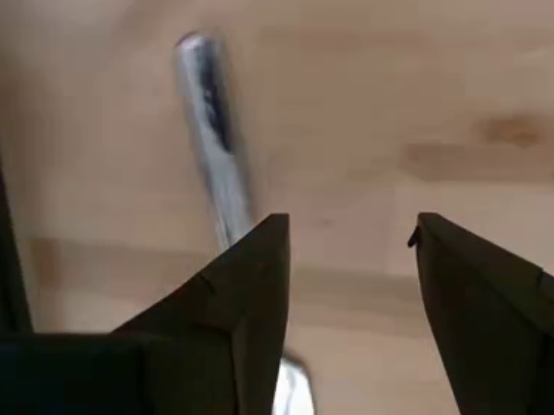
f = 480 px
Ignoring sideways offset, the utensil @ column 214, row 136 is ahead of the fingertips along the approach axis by 4 centimeters.
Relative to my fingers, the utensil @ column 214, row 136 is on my left.
